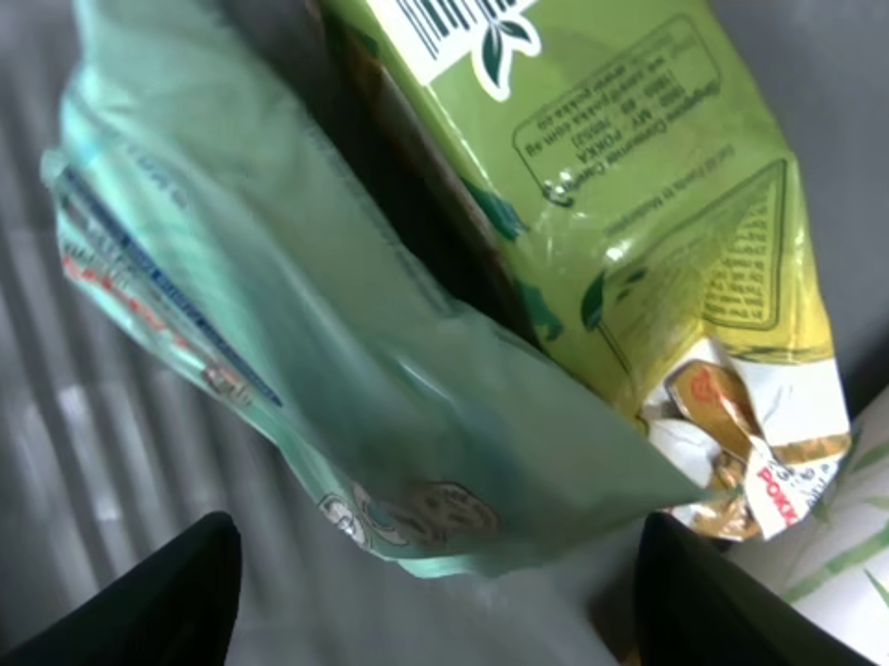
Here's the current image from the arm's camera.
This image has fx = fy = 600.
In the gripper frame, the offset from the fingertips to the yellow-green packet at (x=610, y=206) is 1.0 inches right, 2.1 inches up and 0.3 inches forward.
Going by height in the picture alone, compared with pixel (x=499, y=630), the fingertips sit higher.
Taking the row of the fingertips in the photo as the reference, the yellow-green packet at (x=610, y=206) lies above it.
